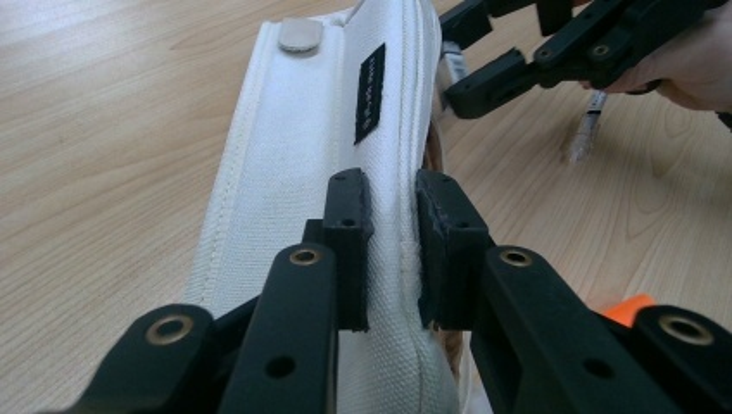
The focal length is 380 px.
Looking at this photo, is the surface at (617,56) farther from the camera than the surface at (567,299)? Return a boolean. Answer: True
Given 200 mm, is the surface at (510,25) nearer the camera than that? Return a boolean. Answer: False
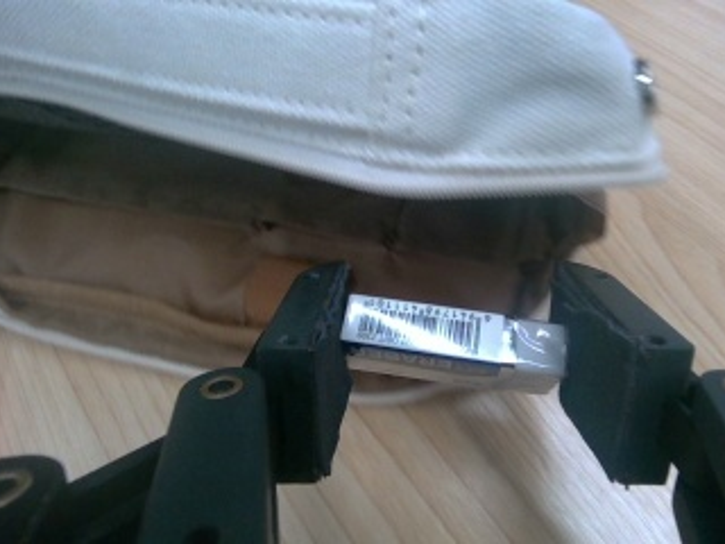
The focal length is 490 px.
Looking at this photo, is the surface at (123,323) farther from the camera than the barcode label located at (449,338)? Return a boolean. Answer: True
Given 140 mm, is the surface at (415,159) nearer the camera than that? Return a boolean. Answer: True
